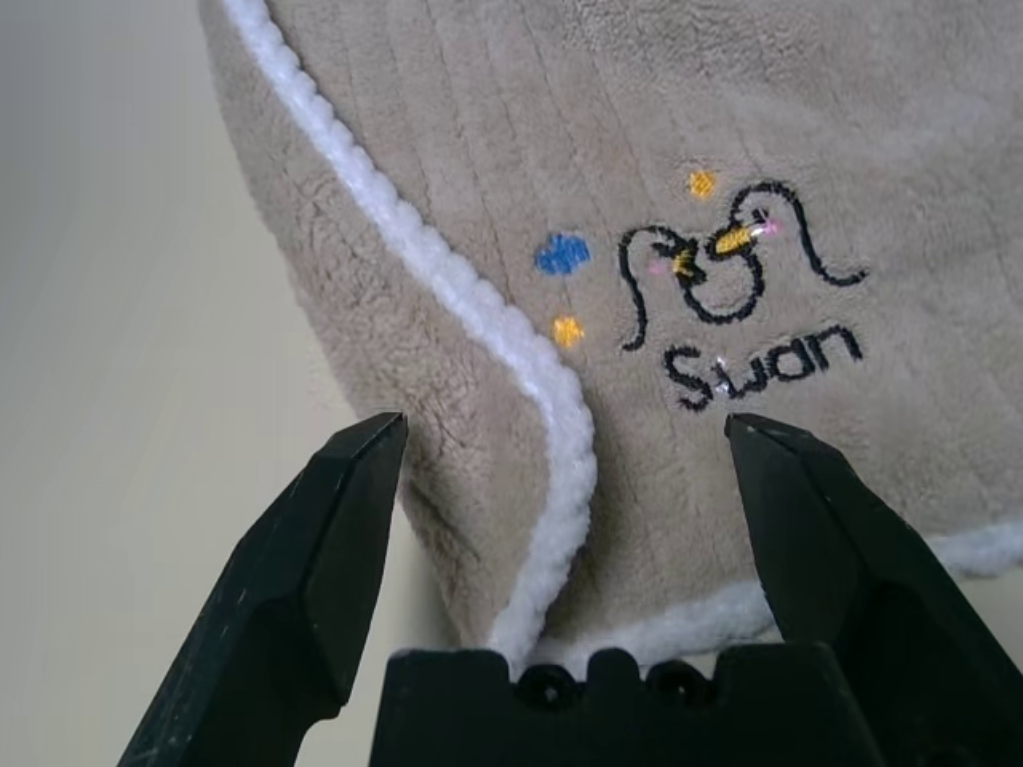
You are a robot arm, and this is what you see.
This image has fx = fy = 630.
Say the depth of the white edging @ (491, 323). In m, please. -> The z-distance from the camera to the white edging @ (491, 323) is 0.133 m.
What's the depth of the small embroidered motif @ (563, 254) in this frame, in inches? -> Looking through the camera, the small embroidered motif @ (563, 254) is about 5.4 in away.
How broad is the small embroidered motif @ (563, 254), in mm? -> In reality, the small embroidered motif @ (563, 254) is 11 mm wide.
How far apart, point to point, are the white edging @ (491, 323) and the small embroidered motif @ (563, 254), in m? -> The distance of the white edging @ (491, 323) from the small embroidered motif @ (563, 254) is about 0.022 m.
